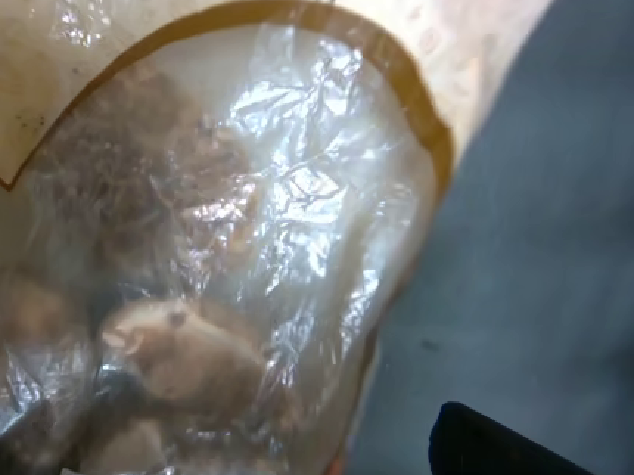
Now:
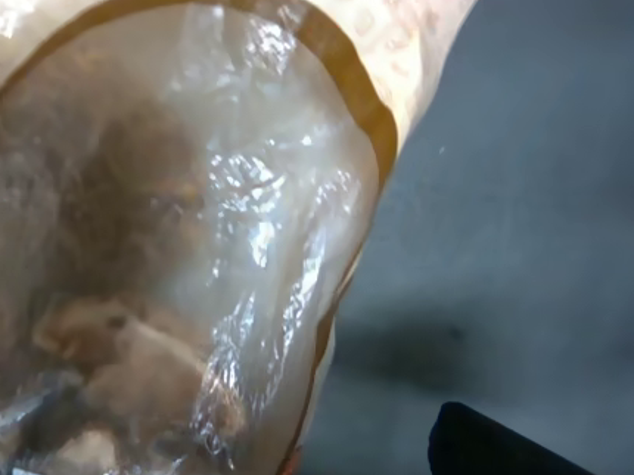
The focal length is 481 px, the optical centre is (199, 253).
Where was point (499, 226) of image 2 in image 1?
[472, 256]
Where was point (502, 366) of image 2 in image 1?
[469, 378]
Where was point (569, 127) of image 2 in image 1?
[538, 170]
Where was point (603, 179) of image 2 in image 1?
[564, 217]
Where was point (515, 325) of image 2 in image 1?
[482, 342]
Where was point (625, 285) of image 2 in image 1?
[576, 310]
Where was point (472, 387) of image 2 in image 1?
[442, 395]
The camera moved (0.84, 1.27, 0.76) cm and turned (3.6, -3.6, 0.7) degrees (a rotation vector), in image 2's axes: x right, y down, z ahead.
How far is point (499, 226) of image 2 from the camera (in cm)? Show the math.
Match in image 1: (472, 256)
Lens distortion: small
With the camera's turn undone = (472, 256) rotated by (-3.6, 3.6, -0.7) degrees = (514, 283)
Parallax in y = 283 - 226 = 57 px
Pixels from centre = 283 - 253 = 30 px
Depth = (focal length · move down - pixels from centre · move ahead) / parallax = (481 · 1.27 - 30 · 0.76) / 57 = (610.87 - 22.8) / 57 = 588.07 / 57 = 10.3 cm
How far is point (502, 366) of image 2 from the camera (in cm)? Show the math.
Match in image 1: (469, 378)
Lens distortion: small
With the camera's turn undone = (469, 378) rotated by (-3.6, 3.6, -0.7) degrees = (518, 413)
Parallax in y = 413 - 366 = 47 px
Pixels from centre = 413 - 253 = 160 px
Depth = (focal length · move down - pixels from centre · move ahead) / parallax = (481 · 1.27 - 160 · 0.76) / 47 = (610.87 - 121.6) / 47 = 489.27 / 47 = 10.4 cm
